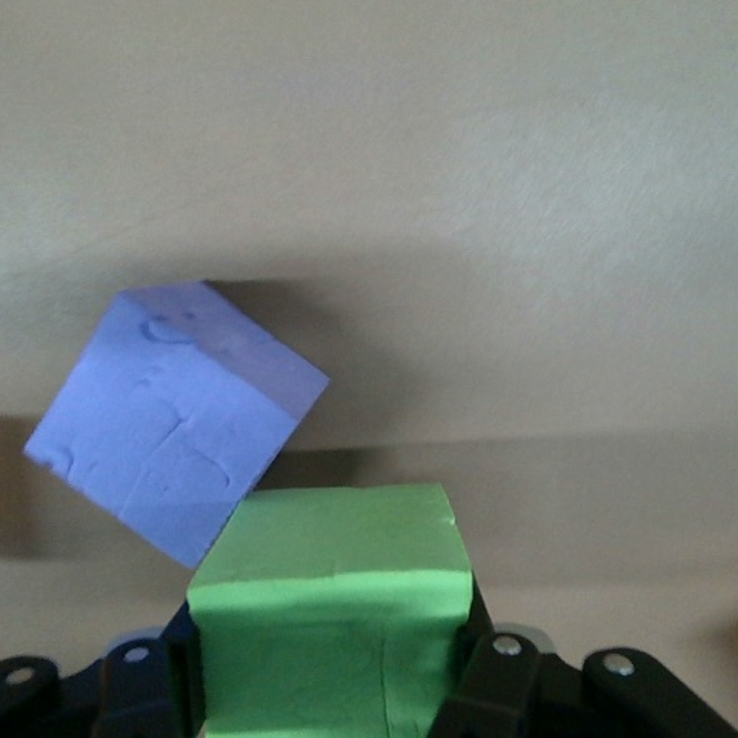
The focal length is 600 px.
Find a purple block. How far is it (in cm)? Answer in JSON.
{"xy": [182, 398], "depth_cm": 16.6}
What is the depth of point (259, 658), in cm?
13.0
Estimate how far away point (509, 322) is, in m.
0.216
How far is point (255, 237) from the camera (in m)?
0.215
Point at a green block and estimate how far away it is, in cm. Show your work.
Position in the image: (329, 598)
Opposite edges: (191, 611), (468, 611)
Apparent size = 468 − 191 = 277 px
Real size ≈ 5.9 cm
Distance = focal length × real size ÷ apparent size = 600 × 5.9 ÷ 277 = 12.8 cm
